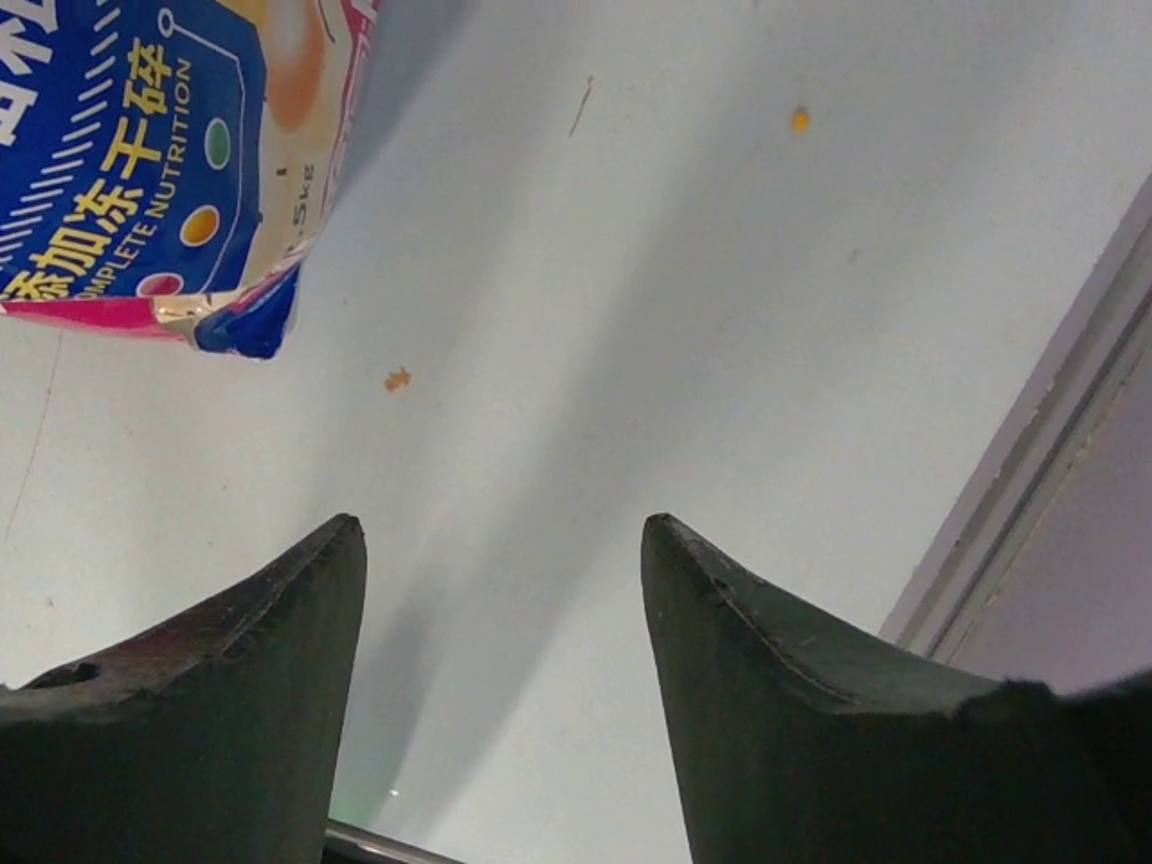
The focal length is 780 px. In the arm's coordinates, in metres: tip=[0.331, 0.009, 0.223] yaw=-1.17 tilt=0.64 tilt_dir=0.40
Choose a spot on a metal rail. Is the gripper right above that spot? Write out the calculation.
Metal rail: pixel (1066, 378)
Spot straight below the gripper: (502, 359)
Offset right in the picture: about 0.275 m
Offset up in the picture: about -0.012 m
Picture right, in the arm's axes = (cos(yaw), sin(yaw)) = (cos(-1.17), sin(-1.17)) = (0.390, -0.921)
Picture up, in the arm's axes = (-sin(yaw), cos(yaw)) = (0.921, 0.390)
Move = offset right * picture right + offset up * picture up = 0.275 * (0.390, -0.921) + (-0.012) * (0.921, 0.390) = (0.096, -0.258) m
New position = tip + move = (0.331, 0.009) + (0.096, -0.258) = (0.427, -0.249) m
Length of the move = sqrt(0.096^2 + (-0.258)^2) = 0.275 m
Lined up (within 0.02 m)? 0.275 >= 0.02, so no
